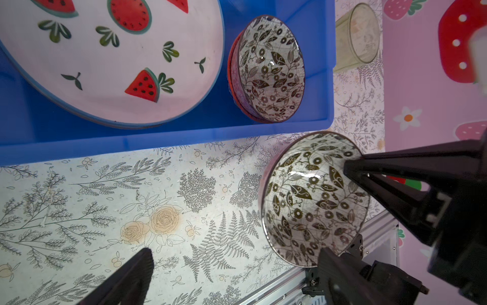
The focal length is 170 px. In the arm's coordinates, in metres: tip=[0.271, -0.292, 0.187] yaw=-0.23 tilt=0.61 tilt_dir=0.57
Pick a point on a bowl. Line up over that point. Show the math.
Bowl: pixel (313, 206)
Spot straight below the gripper: (182, 191)
Gap right in the image ≈ 0.132 m
Gap up in the image ≈ -0.005 m
Image right, in the arm's axes = (cos(yaw), sin(yaw)) = (cos(-0.23), sin(-0.23)) = (0.974, -0.228)
Image up, in the arm's axes = (-sin(yaw), cos(yaw)) = (0.228, 0.974)
Move = gap right × image right + gap up × image up = 0.132 × (0.974, -0.228) + (-0.005) × (0.228, 0.974) = (0.127, -0.035) m
New position = tip + move = (0.271, -0.292) + (0.127, -0.035) = (0.398, -0.327) m
Length of the move = √(0.127² + (-0.035)²) = 0.132 m
Already lined up (within 0.02 m)? 0.132 ≥ 0.02, so no
